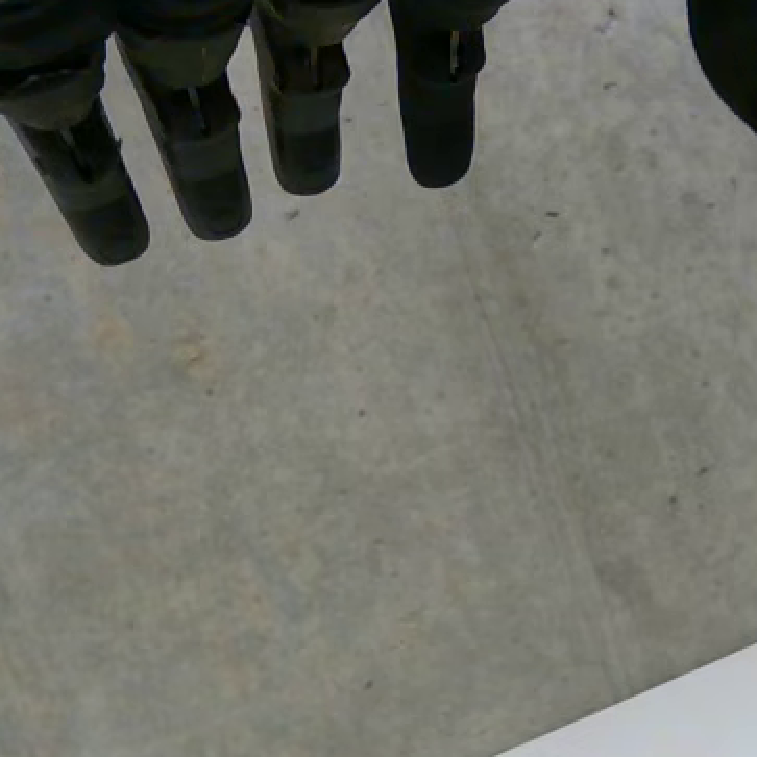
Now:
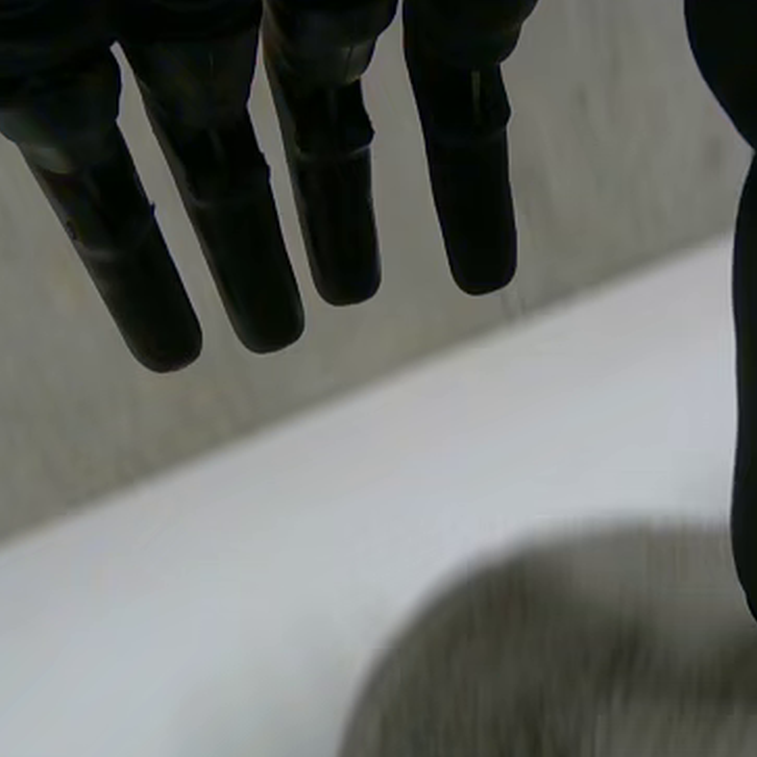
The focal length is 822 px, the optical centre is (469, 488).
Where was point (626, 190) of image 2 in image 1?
[722, 575]
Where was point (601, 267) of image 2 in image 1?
[704, 645]
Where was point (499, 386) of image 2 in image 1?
out of view
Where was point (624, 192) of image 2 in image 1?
[721, 577]
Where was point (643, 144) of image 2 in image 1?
[735, 535]
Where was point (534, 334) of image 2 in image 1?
[637, 715]
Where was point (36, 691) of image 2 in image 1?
out of view
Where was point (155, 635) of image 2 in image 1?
out of view
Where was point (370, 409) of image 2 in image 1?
out of view
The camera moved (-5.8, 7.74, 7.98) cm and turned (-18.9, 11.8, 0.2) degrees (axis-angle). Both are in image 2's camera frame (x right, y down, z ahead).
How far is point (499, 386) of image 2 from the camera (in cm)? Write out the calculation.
In image 1: out of view, so can't triangulate
Depth by eye ≈ 58.9 cm
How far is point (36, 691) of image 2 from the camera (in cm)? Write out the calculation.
In image 1: out of view, so can't triangulate
Depth by eye ≈ 41.5 cm
